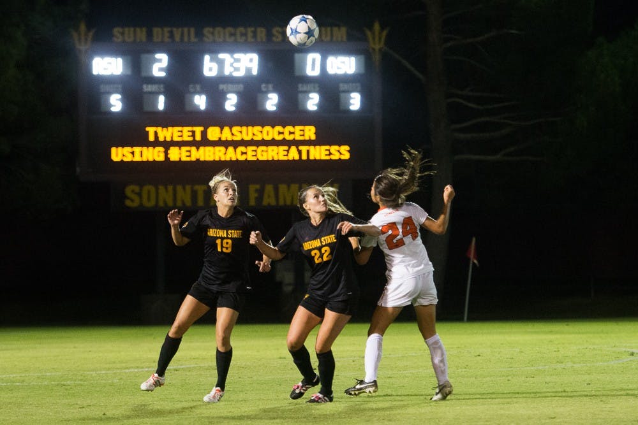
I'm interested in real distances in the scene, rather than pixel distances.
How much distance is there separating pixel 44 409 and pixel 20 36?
110 ft

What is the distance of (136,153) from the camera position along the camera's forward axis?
4291 cm

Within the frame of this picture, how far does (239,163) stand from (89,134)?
2.99 m

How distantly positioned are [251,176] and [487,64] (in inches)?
530

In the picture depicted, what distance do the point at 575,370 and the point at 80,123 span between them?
2071cm

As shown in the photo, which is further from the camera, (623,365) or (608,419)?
(623,365)

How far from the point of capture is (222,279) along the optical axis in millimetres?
19234

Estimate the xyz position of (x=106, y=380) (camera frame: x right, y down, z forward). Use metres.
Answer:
(-2.25, 1.78, 23.28)

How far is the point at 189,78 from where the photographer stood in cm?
4266

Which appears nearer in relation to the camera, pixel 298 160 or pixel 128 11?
pixel 298 160

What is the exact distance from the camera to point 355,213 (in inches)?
2623

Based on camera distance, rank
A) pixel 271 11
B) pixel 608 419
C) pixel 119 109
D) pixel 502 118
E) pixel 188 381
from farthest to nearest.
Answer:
pixel 502 118
pixel 271 11
pixel 119 109
pixel 188 381
pixel 608 419

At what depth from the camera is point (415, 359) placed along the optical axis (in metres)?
27.2

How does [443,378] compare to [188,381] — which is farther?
[188,381]

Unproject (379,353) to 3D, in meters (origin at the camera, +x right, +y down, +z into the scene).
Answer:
(0.50, 1.16, 18.11)

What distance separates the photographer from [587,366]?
24297 mm

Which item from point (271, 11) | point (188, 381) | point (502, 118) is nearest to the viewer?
point (188, 381)

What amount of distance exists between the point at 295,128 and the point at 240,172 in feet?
4.80

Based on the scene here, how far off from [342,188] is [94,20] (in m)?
22.0

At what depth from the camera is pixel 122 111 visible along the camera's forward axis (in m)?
42.6

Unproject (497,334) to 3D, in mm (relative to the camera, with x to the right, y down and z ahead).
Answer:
(3084, 2108, 38062)

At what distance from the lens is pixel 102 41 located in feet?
140

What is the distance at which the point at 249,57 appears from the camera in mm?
42719
